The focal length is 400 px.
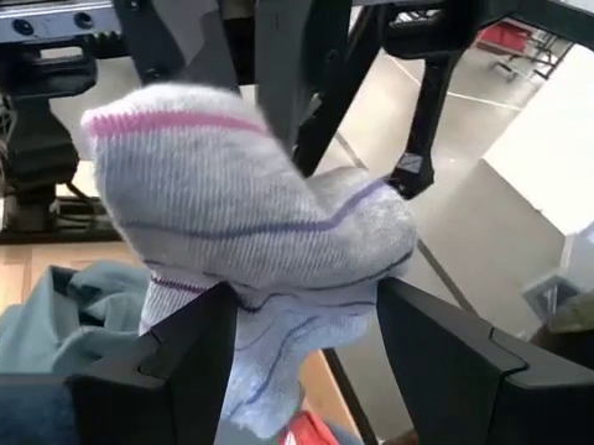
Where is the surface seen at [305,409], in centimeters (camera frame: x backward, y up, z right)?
(-49.7, -23.4, 0.9)

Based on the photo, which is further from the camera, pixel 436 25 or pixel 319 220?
pixel 436 25

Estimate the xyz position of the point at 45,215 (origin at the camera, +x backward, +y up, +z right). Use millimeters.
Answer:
(-499, 9, -328)

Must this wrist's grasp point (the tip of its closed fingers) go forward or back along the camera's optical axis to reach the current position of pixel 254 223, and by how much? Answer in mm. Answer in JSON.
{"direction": "back", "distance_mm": 20}

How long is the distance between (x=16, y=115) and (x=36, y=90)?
0.329m

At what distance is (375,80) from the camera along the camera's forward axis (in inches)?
150.89

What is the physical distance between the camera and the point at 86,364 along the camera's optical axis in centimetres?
29.5

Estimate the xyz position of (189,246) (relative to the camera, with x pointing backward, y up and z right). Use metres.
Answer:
(-0.093, -0.006, -0.025)

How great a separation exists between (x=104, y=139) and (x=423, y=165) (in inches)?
27.63

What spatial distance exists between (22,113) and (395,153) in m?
2.641

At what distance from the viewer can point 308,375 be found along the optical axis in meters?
0.536

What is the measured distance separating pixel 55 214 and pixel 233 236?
530 millimetres

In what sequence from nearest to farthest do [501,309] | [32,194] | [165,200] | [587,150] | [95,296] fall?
[165,200] < [95,296] < [32,194] < [501,309] < [587,150]

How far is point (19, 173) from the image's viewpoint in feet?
1.403

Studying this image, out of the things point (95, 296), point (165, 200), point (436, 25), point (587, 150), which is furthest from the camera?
point (587, 150)

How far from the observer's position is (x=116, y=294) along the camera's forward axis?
37.8 cm

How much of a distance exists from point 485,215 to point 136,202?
290.4cm

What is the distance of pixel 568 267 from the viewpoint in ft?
3.594

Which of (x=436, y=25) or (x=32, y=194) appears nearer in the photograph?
(x=436, y=25)

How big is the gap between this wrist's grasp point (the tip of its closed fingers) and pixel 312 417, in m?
0.422

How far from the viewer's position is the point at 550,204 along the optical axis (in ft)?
9.551

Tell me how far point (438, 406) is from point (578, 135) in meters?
3.354

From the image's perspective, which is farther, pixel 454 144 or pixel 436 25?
pixel 454 144

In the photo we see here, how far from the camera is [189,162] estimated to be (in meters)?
0.081

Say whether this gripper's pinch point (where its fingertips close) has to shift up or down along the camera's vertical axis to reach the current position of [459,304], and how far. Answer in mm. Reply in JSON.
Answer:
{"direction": "down", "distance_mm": 366}

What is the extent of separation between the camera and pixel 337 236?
0.095 m

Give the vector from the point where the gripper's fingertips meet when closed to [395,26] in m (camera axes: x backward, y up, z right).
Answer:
(-0.053, 0.099, 0.036)
